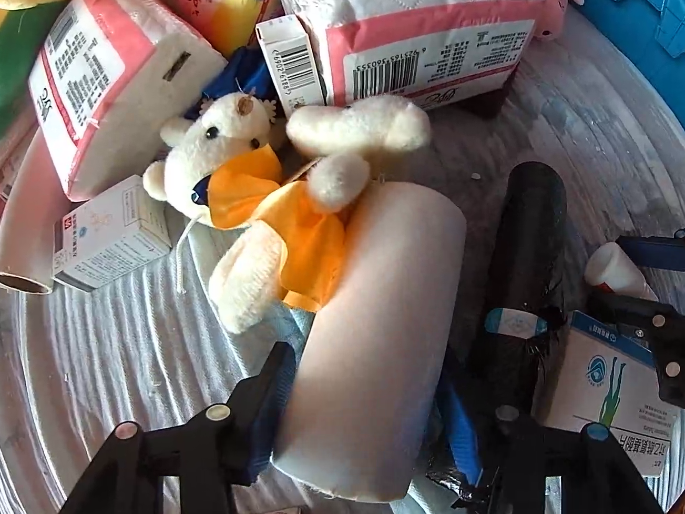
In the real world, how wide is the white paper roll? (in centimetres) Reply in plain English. Somewhere near 4.1 centimetres.
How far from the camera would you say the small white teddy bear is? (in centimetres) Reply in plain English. 10.4 centimetres or so.
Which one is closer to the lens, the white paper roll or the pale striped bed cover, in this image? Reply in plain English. It looks like the white paper roll is nearer.
